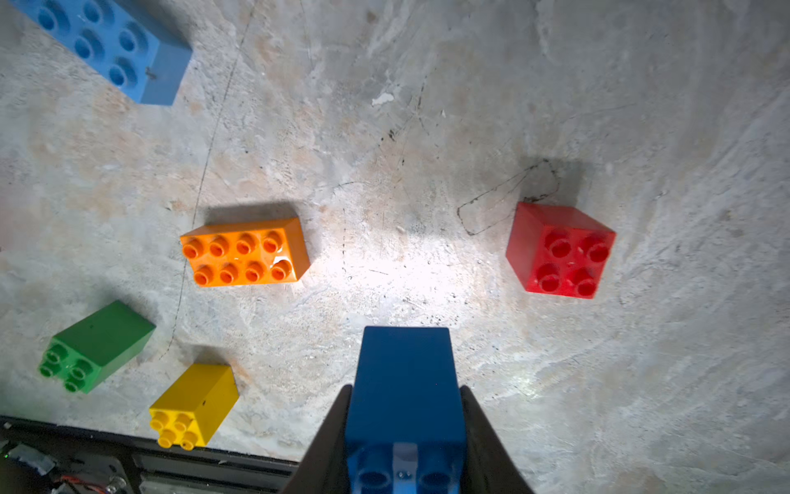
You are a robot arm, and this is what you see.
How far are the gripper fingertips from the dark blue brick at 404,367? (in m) 0.016 metres
